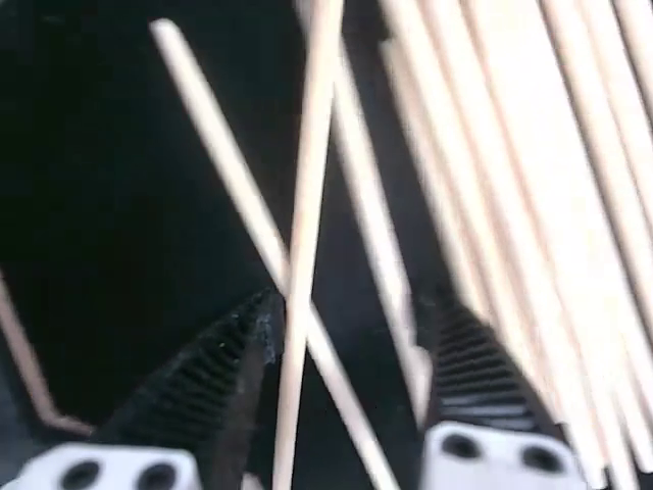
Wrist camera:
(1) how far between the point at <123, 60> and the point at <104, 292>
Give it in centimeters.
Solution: 5.8
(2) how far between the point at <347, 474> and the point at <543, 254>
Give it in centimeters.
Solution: 9.2
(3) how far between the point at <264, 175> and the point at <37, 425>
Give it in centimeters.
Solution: 10.3
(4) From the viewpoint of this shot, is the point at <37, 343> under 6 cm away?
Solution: nope
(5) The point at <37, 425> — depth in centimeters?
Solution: 13.7
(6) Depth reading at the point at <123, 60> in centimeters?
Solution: 10.1
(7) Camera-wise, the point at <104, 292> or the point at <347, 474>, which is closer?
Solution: point at <104, 292>
